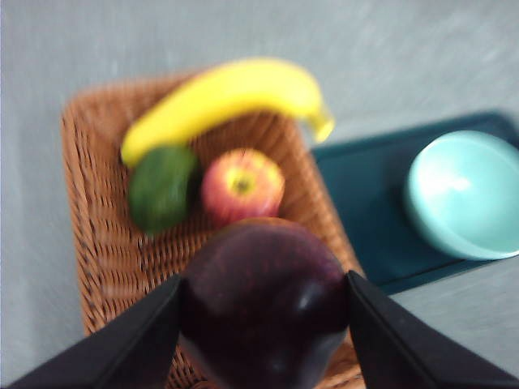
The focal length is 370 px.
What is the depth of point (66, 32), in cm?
44.1
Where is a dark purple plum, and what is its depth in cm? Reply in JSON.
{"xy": [263, 304], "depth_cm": 9.8}
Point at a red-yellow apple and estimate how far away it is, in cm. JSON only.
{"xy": [242, 184], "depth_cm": 29.6}
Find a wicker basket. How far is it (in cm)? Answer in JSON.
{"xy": [93, 220], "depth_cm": 29.0}
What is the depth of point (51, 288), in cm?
31.9
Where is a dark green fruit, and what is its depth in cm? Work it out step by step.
Pixel: (162, 185)
Edges: (150, 234), (168, 145)
Span in pixels = √((168 − 150)² + (234 − 145)²) = 91 px
True span ≈ 7.7 cm
Depth = focal length × true span / span in pixels = 370 × 7.7 / 91 = 31.3 cm
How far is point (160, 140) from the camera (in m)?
0.330
